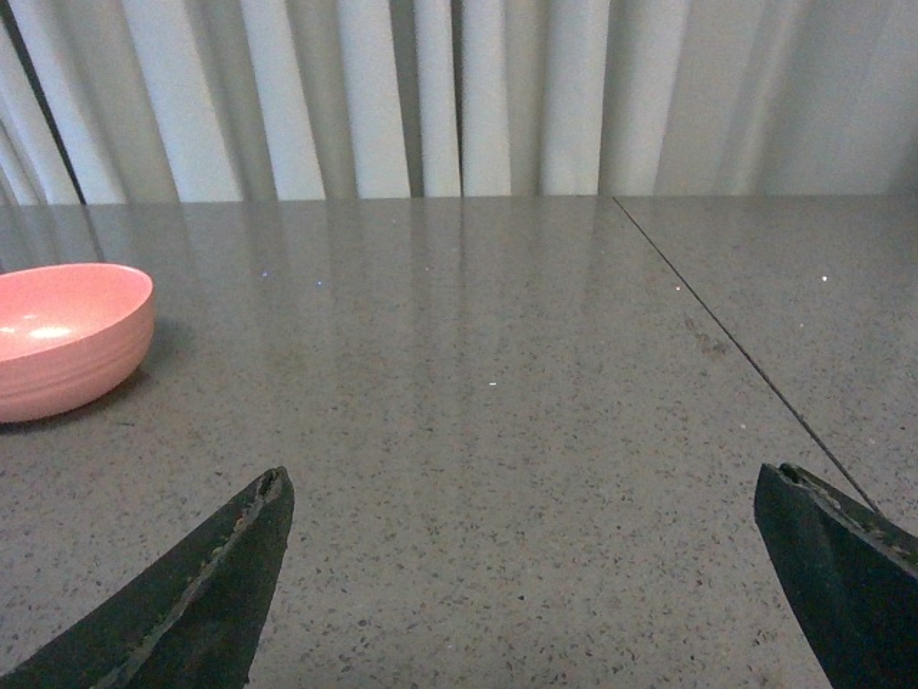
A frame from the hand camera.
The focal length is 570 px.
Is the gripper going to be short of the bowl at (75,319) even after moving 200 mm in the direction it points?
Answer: yes
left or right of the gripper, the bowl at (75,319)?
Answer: left
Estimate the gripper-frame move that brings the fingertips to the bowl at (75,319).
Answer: 271 mm left / 104 mm down / 267 mm forward
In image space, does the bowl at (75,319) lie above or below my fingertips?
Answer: above
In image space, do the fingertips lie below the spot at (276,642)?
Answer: no
